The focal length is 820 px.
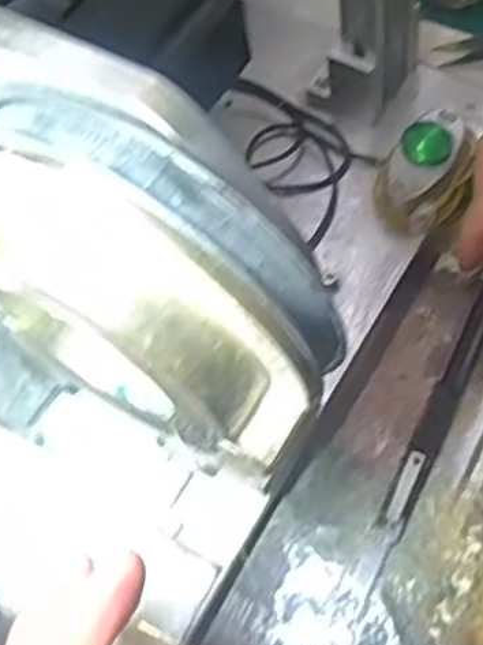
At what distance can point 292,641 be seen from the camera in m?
0.33

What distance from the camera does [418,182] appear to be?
359 millimetres

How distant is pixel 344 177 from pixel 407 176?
0.04m

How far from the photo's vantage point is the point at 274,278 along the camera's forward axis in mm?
198

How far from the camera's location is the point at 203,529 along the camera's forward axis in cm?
33.3

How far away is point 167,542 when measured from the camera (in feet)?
1.09

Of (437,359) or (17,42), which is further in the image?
(437,359)

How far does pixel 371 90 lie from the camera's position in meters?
0.38

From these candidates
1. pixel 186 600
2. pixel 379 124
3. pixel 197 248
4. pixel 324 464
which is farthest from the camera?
pixel 379 124

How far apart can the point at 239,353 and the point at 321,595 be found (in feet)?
0.54

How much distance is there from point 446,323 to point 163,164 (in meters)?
0.22

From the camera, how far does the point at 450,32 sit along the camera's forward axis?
44.8cm

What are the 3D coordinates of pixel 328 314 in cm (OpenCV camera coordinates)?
(2.2, -0.2, 21.1)

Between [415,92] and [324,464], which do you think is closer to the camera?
[324,464]

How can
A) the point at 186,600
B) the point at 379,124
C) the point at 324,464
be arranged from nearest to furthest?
the point at 186,600
the point at 324,464
the point at 379,124

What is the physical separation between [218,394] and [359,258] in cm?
18.9

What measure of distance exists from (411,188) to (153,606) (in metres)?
0.20

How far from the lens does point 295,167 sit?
403 millimetres

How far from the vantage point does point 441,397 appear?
14.14 inches

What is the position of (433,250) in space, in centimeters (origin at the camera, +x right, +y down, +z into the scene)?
(9.5, -3.6, 39.8)

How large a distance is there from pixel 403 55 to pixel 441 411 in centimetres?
17.7

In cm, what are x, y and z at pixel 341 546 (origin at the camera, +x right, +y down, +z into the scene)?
(4.1, 9.0, 34.0)

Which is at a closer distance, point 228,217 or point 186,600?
point 228,217
